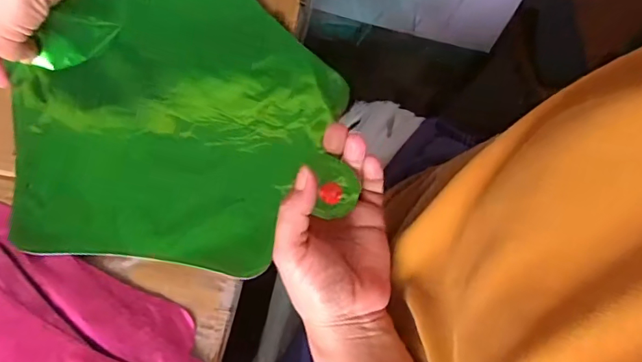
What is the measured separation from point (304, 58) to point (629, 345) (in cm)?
26.3

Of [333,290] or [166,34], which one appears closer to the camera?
[333,290]

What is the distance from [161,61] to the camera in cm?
33.2

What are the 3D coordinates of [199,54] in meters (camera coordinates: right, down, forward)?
(-0.090, -0.093, 0.335)

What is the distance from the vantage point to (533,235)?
0.202m

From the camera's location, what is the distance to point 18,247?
28.5 centimetres

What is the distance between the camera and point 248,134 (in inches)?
12.76

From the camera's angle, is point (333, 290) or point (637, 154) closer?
point (637, 154)

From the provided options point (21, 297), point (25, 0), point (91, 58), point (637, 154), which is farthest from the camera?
point (91, 58)

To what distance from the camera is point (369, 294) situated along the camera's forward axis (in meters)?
0.298

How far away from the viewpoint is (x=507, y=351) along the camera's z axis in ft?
0.633

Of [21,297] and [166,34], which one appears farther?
[166,34]

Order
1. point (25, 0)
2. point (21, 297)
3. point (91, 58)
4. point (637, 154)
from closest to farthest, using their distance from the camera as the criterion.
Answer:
point (637, 154) → point (25, 0) → point (21, 297) → point (91, 58)

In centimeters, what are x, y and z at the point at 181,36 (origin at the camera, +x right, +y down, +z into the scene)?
(-10.4, -10.6, 33.5)

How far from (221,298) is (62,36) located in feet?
0.716

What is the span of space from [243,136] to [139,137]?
7.3 cm

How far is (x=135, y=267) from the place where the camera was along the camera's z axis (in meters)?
0.299

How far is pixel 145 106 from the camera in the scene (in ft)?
1.067

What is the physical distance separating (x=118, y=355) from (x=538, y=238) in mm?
244

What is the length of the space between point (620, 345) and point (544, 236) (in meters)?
0.050

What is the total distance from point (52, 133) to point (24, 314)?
0.400 ft

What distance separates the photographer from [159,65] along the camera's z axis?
0.331 meters

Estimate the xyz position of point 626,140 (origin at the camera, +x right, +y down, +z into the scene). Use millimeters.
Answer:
(115, -15, 179)
